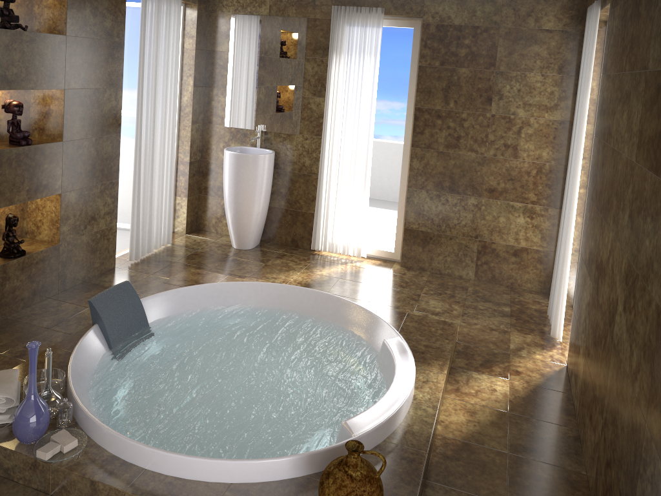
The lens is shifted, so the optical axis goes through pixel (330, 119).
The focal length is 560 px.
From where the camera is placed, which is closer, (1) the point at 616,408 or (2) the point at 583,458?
(1) the point at 616,408

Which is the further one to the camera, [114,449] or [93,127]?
[93,127]

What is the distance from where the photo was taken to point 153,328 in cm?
332

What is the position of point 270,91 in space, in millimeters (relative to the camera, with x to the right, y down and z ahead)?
(-565, -264, 5225)

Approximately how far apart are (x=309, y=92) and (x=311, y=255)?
1487mm

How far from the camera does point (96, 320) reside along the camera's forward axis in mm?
3067

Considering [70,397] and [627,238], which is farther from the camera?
[70,397]

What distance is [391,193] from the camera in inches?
298

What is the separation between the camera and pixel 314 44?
16.6ft

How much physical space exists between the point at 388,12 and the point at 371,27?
0.65ft

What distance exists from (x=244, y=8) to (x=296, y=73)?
0.81 m

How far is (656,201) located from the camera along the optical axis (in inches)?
71.6

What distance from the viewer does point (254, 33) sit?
5239 millimetres

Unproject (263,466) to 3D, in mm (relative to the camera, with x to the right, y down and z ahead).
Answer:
(-255, 1313, 2112)

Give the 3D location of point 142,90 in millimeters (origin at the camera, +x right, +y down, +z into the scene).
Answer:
(-1504, -236, 4458)

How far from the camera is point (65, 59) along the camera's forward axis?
3737mm

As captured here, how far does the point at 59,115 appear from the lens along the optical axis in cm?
378

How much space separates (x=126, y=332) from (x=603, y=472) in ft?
8.05

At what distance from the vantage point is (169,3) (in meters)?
4.71

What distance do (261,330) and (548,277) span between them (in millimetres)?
2493

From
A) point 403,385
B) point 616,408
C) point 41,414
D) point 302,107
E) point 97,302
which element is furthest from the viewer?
point 302,107

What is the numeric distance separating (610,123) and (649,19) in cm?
76

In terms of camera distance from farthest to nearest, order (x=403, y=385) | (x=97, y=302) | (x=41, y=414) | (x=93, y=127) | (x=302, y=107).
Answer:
(x=302, y=107)
(x=93, y=127)
(x=97, y=302)
(x=403, y=385)
(x=41, y=414)
